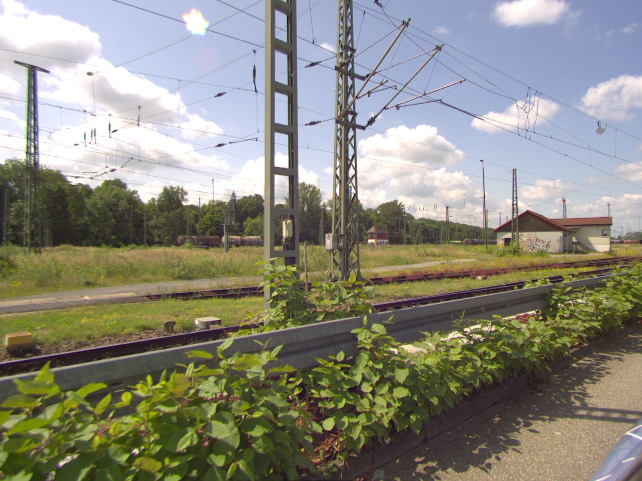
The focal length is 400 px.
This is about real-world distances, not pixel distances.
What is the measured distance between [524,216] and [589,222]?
20527 mm

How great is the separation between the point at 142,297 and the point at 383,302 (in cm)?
742

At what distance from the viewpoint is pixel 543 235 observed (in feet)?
198

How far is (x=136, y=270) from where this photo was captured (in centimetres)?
1965

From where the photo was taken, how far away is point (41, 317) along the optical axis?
332 inches

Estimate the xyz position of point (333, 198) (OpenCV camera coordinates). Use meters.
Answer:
(0.43, -1.35, 13.18)

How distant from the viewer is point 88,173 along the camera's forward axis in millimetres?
23501

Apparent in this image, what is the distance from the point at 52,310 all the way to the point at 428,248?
39682 mm

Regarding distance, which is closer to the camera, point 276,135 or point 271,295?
point 276,135

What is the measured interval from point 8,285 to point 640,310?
18089 mm

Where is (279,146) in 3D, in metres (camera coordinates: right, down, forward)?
(-0.39, -0.86, 3.78)

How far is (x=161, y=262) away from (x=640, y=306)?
62.3 feet

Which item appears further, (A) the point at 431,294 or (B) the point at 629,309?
(A) the point at 431,294

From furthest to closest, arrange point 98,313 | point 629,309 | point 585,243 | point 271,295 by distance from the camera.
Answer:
point 585,243
point 271,295
point 98,313
point 629,309

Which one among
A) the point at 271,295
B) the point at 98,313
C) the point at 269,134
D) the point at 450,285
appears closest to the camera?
the point at 269,134

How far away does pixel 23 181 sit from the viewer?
28361 mm

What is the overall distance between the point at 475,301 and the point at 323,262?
54.9ft

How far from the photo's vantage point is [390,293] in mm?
13574

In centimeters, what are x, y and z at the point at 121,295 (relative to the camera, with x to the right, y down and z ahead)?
(-659, 176, 1316)

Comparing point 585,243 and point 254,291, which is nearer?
point 254,291

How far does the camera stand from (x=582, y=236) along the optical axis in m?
73.8

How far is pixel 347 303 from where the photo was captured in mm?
11138

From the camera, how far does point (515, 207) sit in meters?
59.9
